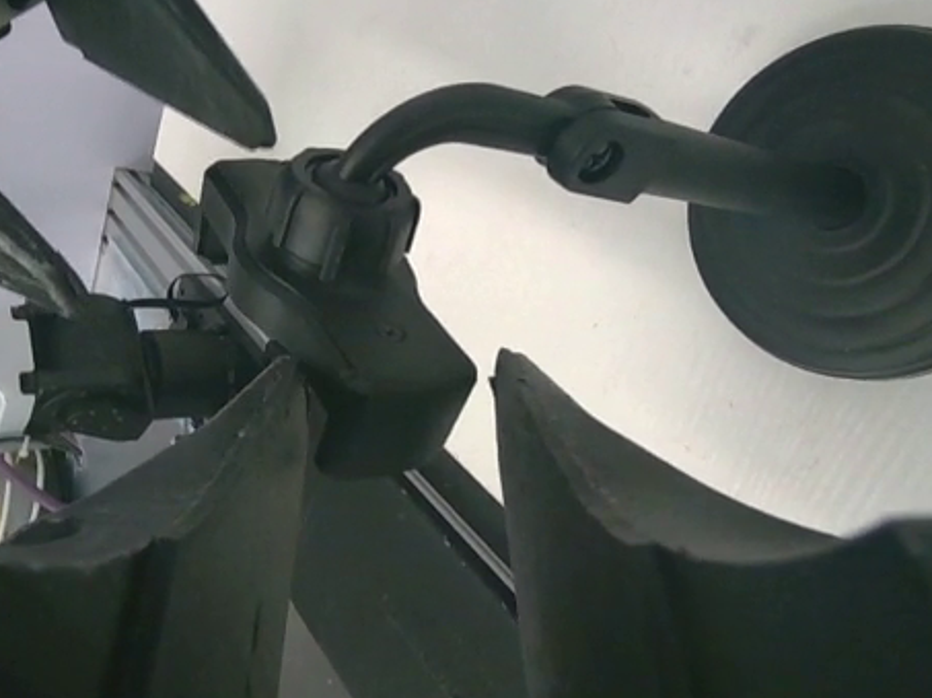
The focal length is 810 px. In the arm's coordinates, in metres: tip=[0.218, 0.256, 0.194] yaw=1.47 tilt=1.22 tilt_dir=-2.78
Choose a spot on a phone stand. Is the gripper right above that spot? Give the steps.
Phone stand: pixel (879, 192)
Going straight down, the gripper lands at: (821, 367)
Offset right in the picture ≈ 0.023 m
Offset up in the picture ≈ 0.054 m
Picture right, in the arm's axes = (cos(yaw), sin(yaw)) = (cos(1.47), sin(1.47)) = (0.101, 0.995)
Picture up, in the arm's axes = (-sin(yaw), cos(yaw)) = (-0.995, 0.101)
Move = offset right · picture right + offset up · picture up = 0.023 · (0.101, 0.995) + 0.054 · (-0.995, 0.101) = (-0.051, 0.028) m
Goal = tip + move = (0.218, 0.256) + (-0.051, 0.028) = (0.167, 0.284) m
Distance to move = √((-0.051)² + 0.028²) = 0.058 m
Lined up (within 0.02 m)? 0.058 ≥ 0.02, so no
